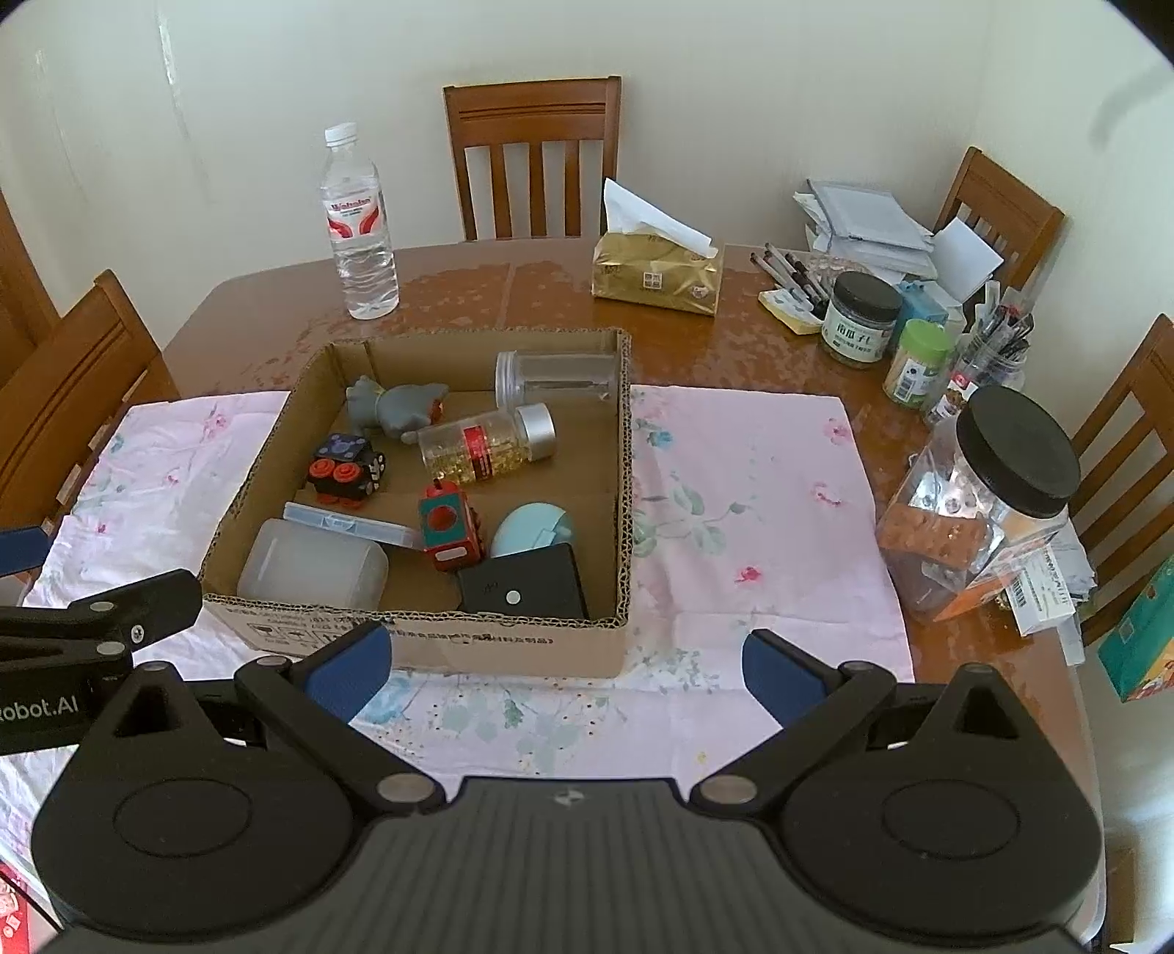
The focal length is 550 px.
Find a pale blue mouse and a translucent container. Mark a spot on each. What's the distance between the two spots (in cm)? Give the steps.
Pale blue mouse: pixel (531, 529), depth ≈ 33.1 cm
Translucent container: pixel (312, 565), depth ≈ 30.2 cm
Offset across the image ≈ 13.3 cm
Depth offset = 33.1 - 30.2 = 2.9 cm
Straight-line distance = √(offset across the image² + depth offset²) = √(13.3² + 2.9²) = 13.6 cm
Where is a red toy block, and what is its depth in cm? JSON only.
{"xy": [447, 525], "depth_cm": 31.5}
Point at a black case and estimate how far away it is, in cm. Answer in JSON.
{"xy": [525, 583], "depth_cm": 30.6}
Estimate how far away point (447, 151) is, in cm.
107.9
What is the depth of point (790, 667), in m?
0.108
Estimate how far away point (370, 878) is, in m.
0.040
